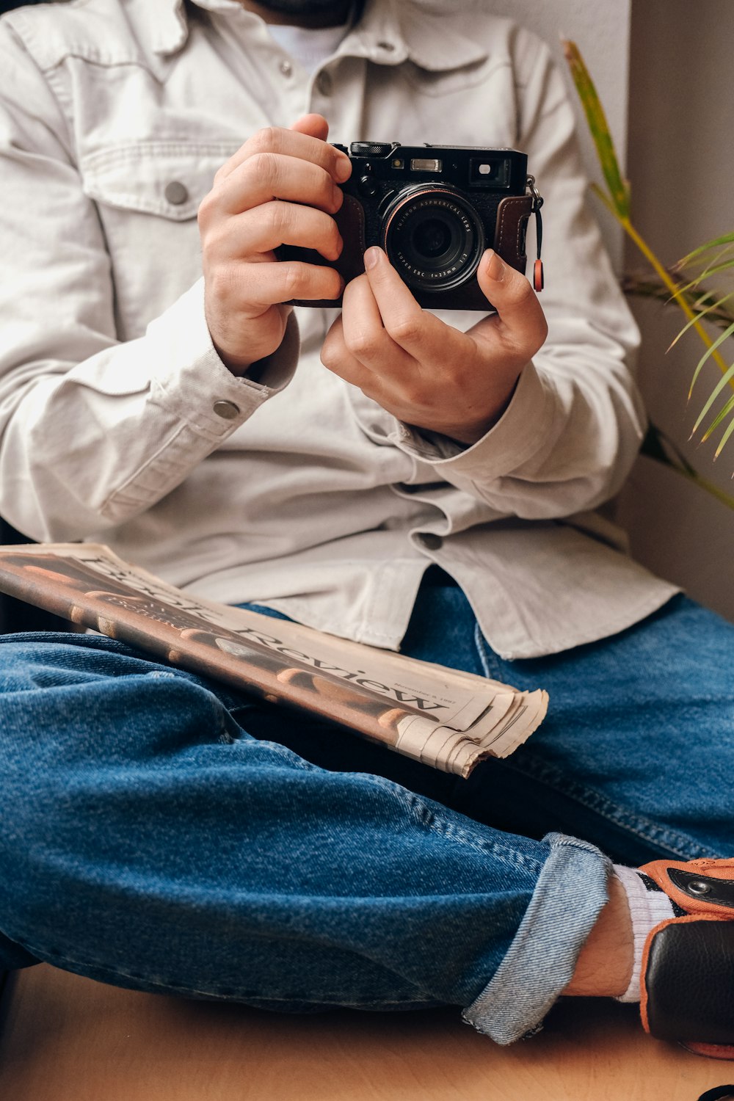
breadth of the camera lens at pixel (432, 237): 5.4 centimetres.
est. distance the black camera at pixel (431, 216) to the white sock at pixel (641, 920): 34.6 centimetres.
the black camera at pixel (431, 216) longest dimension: 12.8 centimetres.
